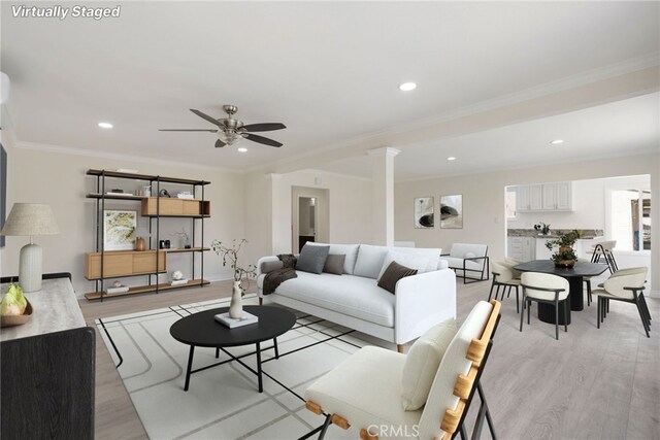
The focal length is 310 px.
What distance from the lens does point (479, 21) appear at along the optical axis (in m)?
1.89

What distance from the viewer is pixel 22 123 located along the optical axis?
147 inches

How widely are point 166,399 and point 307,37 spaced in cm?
262

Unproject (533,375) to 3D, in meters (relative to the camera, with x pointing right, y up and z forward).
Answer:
(1.59, -1.21, 2.40)

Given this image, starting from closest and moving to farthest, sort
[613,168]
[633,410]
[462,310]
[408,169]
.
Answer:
1. [633,410]
2. [462,310]
3. [613,168]
4. [408,169]

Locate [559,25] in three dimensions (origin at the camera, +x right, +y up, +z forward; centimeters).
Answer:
(144, 122, 193)

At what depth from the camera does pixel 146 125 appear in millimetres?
3838

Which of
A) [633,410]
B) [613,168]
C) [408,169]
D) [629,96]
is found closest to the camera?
[633,410]

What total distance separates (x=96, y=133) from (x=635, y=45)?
5.67 m

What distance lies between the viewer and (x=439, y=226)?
7926 millimetres

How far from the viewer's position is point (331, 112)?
11.4 feet

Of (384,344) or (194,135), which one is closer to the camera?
(384,344)

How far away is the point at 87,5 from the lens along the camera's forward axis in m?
1.80

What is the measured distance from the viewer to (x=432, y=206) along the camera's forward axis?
8039mm

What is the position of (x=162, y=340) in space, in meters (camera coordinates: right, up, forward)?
(-1.70, -1.22, 3.12)

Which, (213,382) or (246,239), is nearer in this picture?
(213,382)

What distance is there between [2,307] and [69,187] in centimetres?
462

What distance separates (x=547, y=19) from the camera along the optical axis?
1.87 meters

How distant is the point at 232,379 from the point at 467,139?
430cm

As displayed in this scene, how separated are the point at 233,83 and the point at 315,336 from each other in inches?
102

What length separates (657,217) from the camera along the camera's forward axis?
4.84 meters

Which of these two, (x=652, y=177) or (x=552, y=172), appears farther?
(x=552, y=172)

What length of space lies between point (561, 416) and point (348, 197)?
6.78 metres
